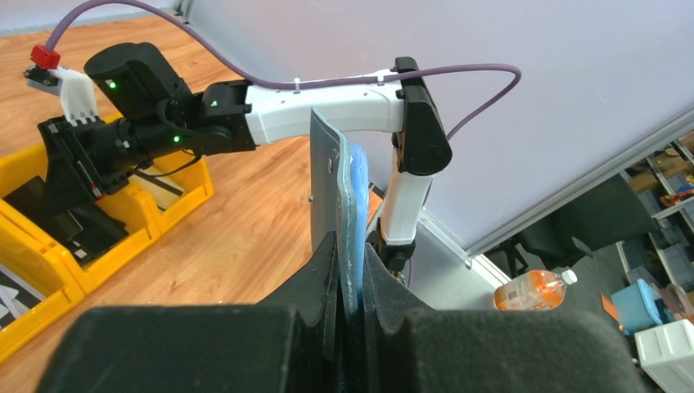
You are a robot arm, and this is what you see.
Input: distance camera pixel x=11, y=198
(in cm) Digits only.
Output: 44.6
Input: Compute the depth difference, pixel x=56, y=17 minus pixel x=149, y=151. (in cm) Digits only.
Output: 25.1
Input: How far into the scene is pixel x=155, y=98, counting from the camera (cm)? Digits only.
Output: 36.7
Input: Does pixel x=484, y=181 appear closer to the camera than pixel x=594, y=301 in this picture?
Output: yes
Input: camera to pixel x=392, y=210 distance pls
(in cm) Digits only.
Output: 55.5
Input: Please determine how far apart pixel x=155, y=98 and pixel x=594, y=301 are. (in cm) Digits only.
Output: 409.4
